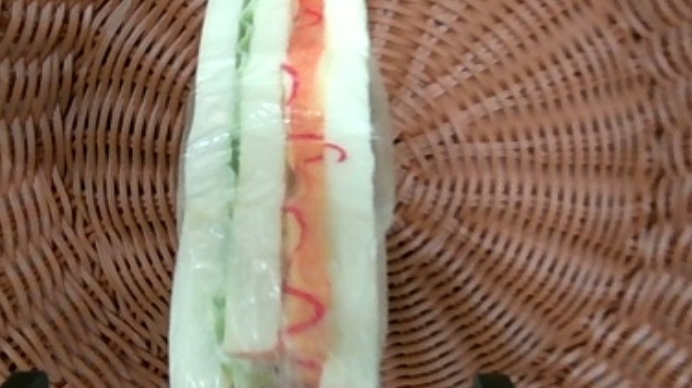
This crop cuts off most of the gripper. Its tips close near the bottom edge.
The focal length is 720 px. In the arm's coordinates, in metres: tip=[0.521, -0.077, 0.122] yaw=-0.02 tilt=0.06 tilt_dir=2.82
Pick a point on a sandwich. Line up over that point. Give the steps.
Sandwich: pixel (278, 203)
Going straight down, the gripper lands at: (266, 385)
Offset right in the picture ≈ 0.001 m
Offset up in the picture ≈ 0.039 m
Picture right, in the arm's axes = (cos(yaw), sin(yaw)) = (cos(-0.02), sin(-0.02)) = (1.000, -0.020)
Picture up, in the arm's axes = (-sin(yaw), cos(yaw)) = (0.020, 1.000)
Move = offset right * picture right + offset up * picture up = 0.001 * (1.000, -0.020) + 0.039 * (0.020, 1.000) = (0.002, 0.039) m
New position = tip + move = (0.521, -0.077) + (0.002, 0.039) = (0.523, -0.038) m
Distance to move = sqrt(0.002^2 + 0.039^2) = 0.039 m
Lined up before the move (within 0.02 m)? 0.039 >= 0.02, so no
